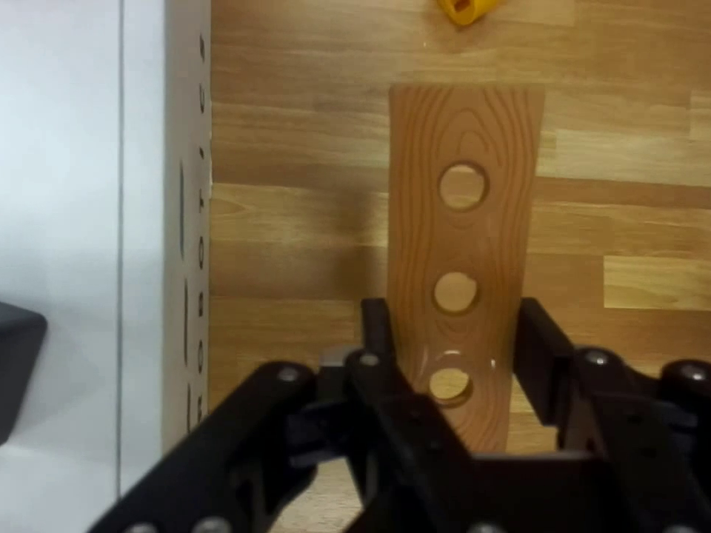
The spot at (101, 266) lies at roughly 14.6 centimeters from the camera.
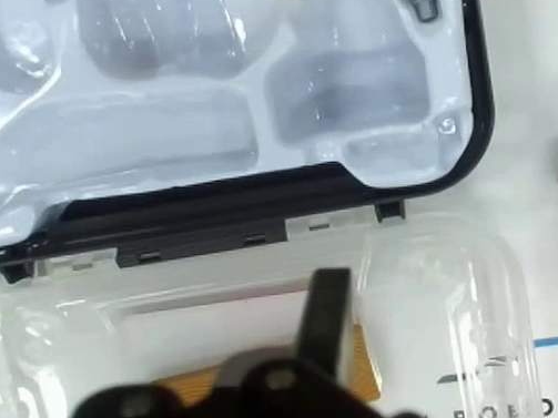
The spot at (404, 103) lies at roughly 37.3 centimeters from the camera.
